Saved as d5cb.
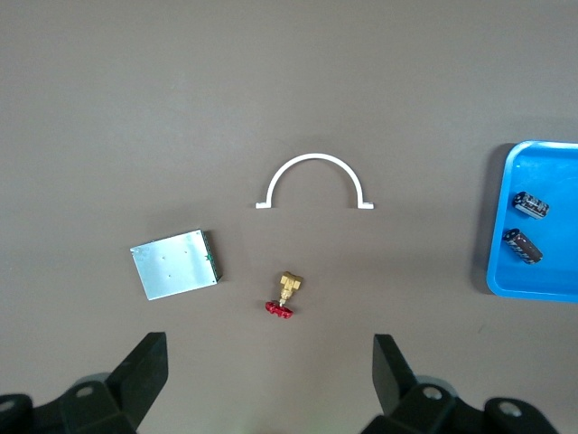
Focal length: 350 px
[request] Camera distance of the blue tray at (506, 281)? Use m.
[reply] 0.605 m
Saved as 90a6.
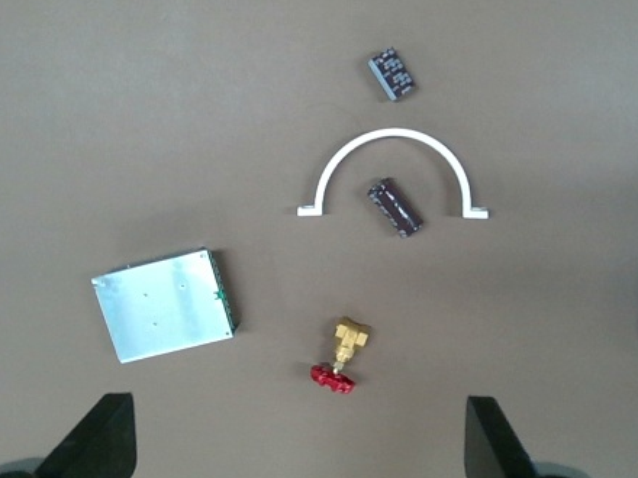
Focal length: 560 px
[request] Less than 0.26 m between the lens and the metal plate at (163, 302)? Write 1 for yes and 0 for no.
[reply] 0
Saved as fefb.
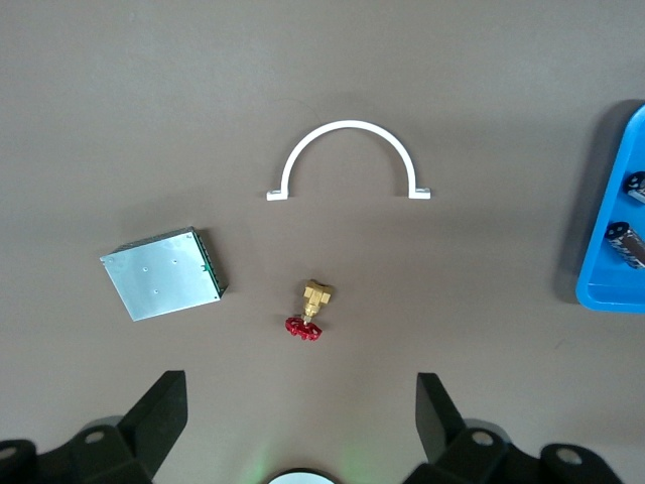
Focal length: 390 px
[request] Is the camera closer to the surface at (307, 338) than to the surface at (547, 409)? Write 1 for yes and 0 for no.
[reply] 1
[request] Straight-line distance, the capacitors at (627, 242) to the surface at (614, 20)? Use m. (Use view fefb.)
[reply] 0.251 m
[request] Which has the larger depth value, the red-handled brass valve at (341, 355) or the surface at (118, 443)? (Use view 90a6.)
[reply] The red-handled brass valve at (341, 355)
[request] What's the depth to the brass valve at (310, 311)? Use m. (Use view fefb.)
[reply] 0.525 m
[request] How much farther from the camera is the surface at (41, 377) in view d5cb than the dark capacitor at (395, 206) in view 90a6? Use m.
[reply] 0.107 m
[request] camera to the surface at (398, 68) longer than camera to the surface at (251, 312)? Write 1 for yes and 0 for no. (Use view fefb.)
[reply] 0
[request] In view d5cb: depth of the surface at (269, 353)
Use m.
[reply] 0.661 m
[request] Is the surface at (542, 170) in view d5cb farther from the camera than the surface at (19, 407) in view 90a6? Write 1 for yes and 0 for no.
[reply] 0
